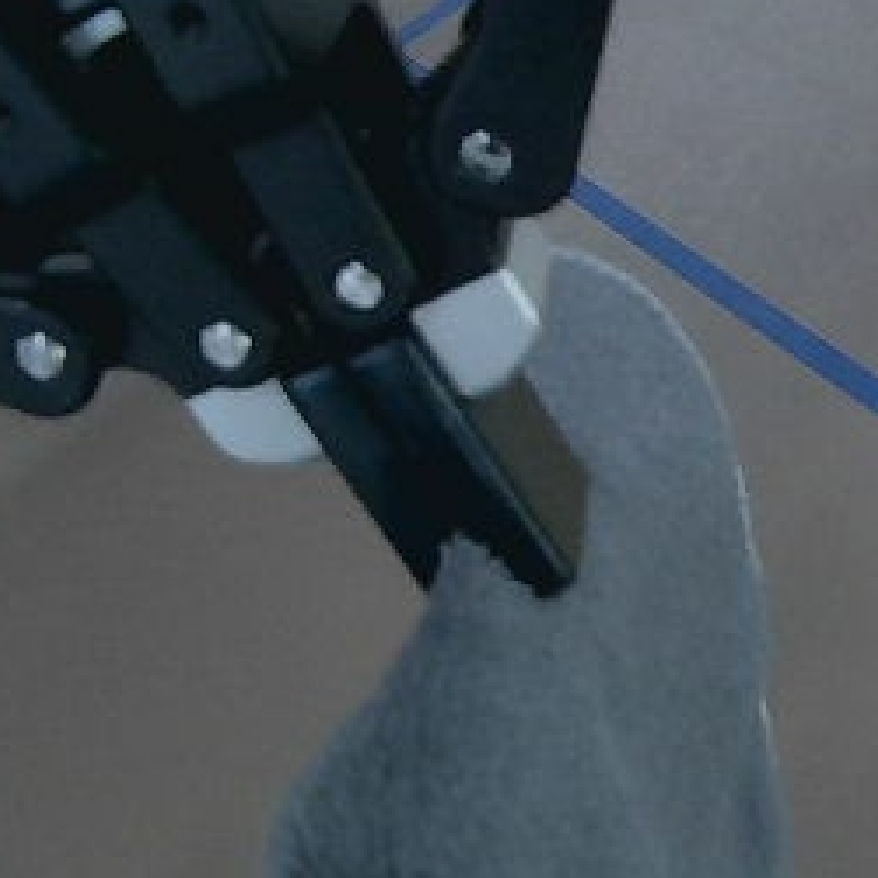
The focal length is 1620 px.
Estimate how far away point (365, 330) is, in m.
0.169
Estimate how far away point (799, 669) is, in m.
0.419
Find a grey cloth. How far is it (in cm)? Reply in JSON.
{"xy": [536, 830], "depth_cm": 18.9}
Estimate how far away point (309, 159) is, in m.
0.154
